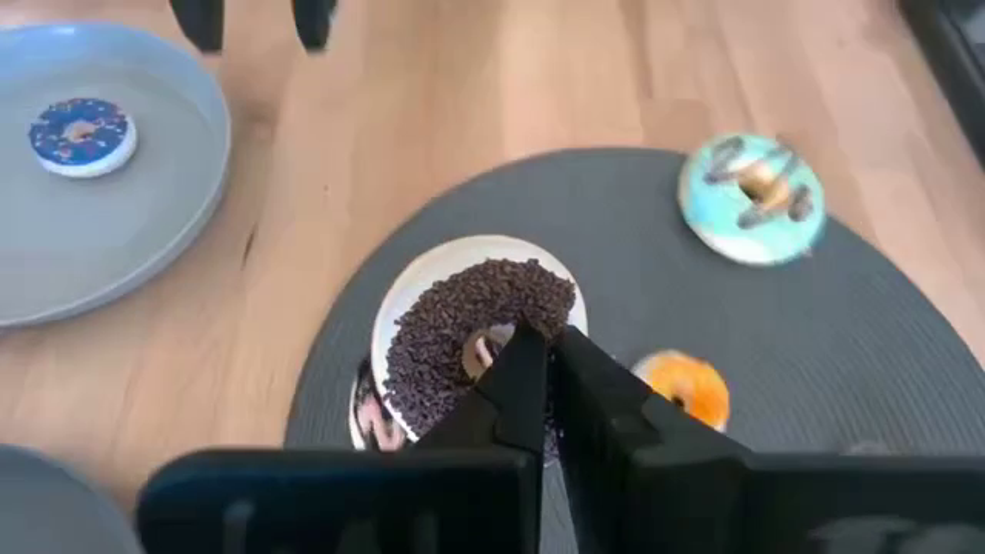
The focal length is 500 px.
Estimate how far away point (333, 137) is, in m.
0.304
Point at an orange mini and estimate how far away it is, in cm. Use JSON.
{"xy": [681, 387], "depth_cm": 23.5}
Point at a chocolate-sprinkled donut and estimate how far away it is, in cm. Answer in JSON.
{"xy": [479, 330], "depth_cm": 10.6}
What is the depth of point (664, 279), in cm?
28.3
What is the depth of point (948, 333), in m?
0.285
